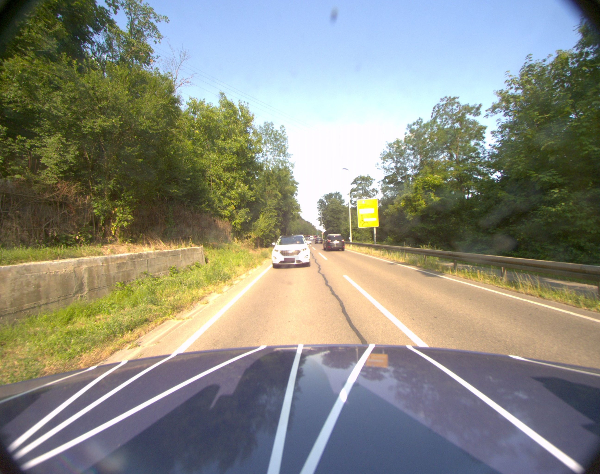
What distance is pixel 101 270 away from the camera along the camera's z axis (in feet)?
16.1

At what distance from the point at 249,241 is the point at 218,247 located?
7.60m

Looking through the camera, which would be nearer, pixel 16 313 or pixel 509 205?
pixel 16 313

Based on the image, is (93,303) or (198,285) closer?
(93,303)

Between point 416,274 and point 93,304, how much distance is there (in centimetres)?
1004

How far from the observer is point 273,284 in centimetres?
756

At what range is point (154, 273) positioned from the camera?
21.9ft

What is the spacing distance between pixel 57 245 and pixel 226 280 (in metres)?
4.67

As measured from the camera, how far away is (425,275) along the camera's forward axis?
8.22 metres

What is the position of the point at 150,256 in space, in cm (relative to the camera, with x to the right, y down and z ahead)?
(-471, 54, 657)

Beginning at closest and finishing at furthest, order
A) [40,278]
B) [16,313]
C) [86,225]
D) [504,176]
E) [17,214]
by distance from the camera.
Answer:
[16,313], [40,278], [17,214], [86,225], [504,176]

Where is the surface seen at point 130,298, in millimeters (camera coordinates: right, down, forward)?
(-3926, 1367, 4850)

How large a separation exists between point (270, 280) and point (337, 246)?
35.2 ft

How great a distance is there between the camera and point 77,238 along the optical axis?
21.2 feet

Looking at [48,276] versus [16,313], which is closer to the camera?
[16,313]

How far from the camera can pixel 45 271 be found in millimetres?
3944

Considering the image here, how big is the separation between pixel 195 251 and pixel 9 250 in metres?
4.94

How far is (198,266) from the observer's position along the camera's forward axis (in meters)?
9.36

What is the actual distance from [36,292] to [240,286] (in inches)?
181

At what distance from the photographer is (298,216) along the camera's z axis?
38.3m

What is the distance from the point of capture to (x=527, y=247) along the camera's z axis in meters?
9.37

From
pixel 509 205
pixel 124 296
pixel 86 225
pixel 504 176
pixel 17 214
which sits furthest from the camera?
pixel 504 176

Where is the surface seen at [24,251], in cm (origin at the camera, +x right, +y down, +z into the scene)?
(-670, 30, 510)
